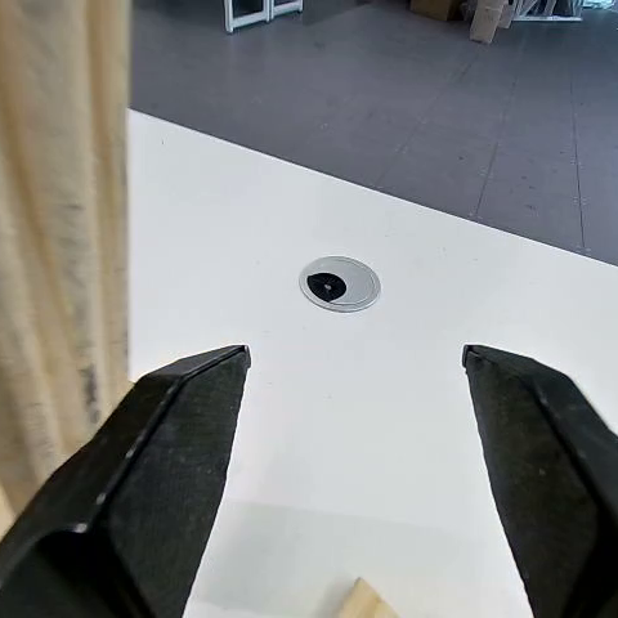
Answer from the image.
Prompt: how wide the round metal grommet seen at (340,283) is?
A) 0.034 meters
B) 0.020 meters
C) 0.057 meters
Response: C)

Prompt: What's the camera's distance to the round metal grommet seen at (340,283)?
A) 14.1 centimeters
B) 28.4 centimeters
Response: B)

